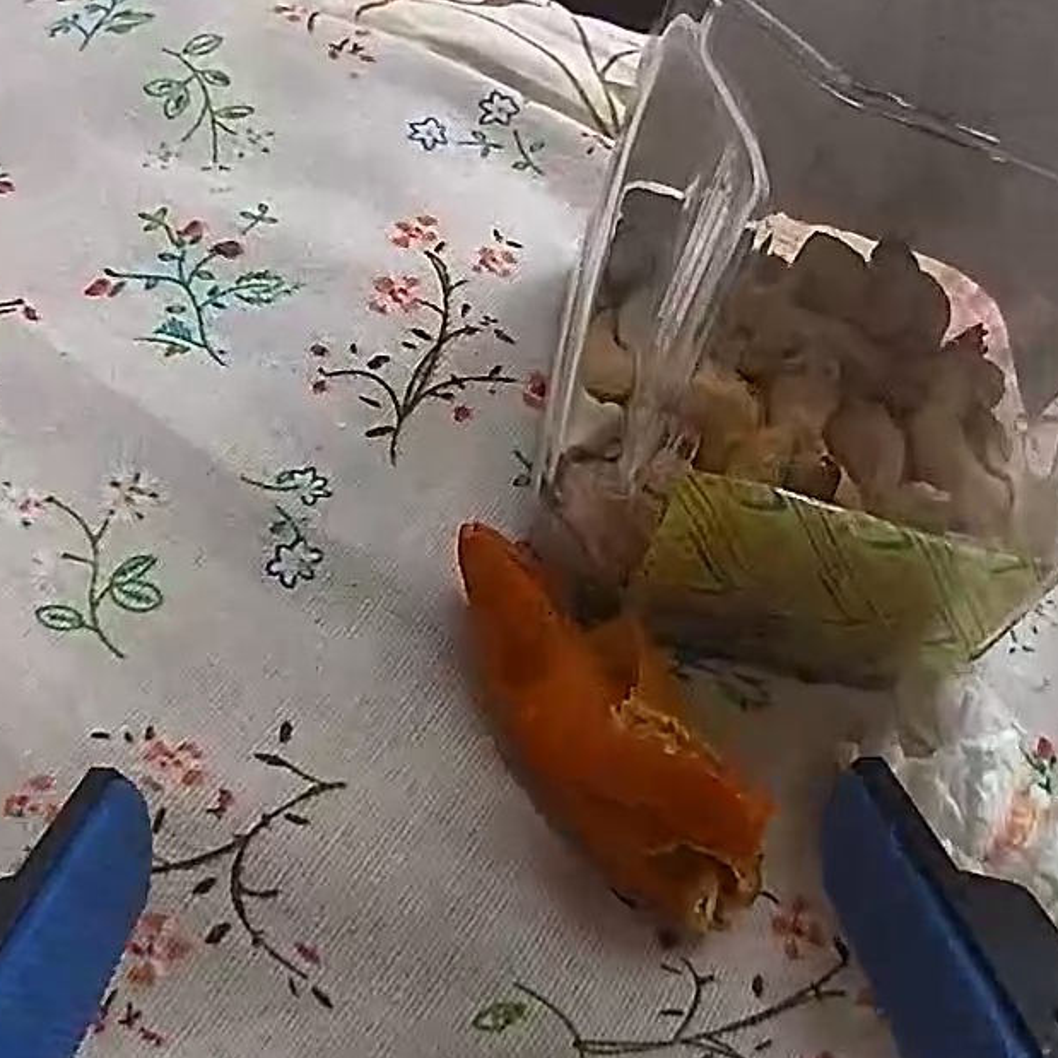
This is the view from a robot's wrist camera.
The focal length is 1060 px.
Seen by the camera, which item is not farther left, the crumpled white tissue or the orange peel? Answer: the crumpled white tissue
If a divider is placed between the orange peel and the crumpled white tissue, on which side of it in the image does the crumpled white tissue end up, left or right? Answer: right
